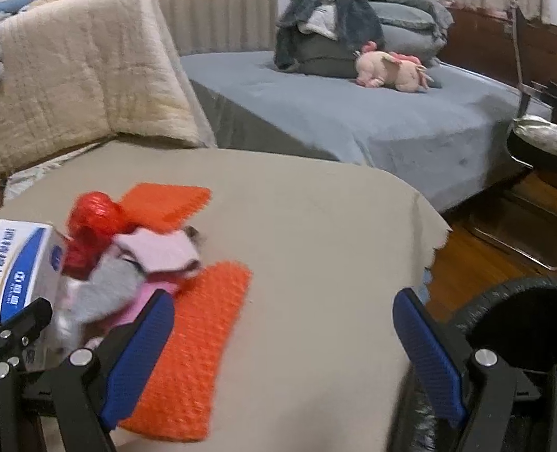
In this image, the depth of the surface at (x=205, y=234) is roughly 0.323 meters.
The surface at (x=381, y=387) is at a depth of 0.191 meters.
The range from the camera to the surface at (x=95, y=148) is 0.513 meters.
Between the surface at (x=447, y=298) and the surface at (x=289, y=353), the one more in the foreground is the surface at (x=289, y=353).
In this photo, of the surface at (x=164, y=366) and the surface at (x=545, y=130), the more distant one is the surface at (x=545, y=130).
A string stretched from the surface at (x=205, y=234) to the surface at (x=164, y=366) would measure 0.165 meters.
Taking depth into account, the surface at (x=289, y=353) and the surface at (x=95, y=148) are 0.516 meters apart.
